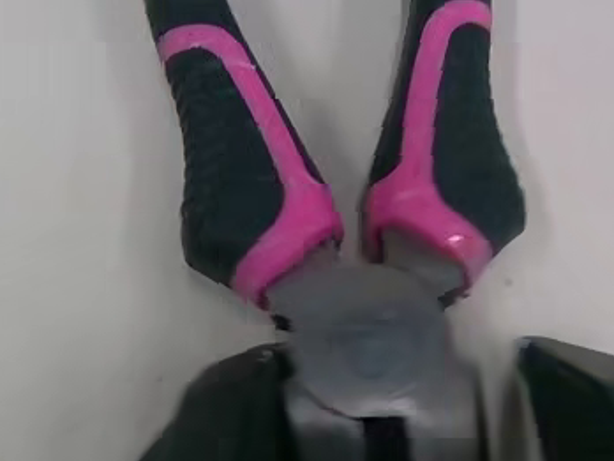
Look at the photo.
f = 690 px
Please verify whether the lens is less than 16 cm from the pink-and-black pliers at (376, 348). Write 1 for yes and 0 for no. 1
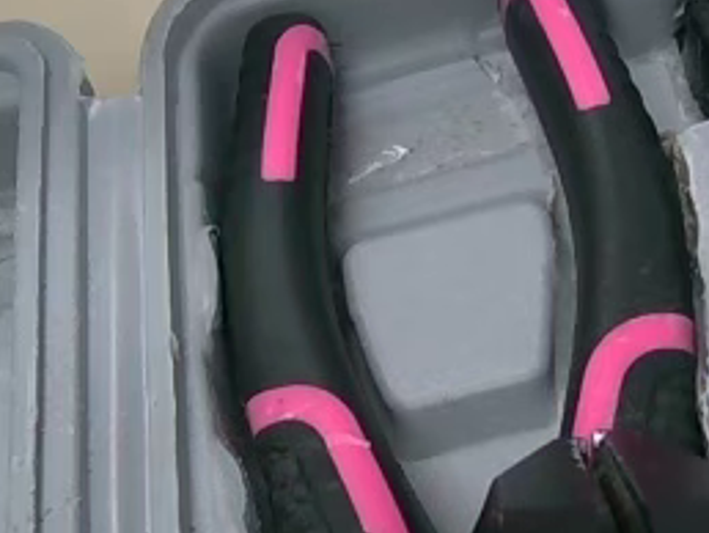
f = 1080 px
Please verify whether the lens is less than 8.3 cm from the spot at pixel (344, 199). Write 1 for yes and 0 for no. 0
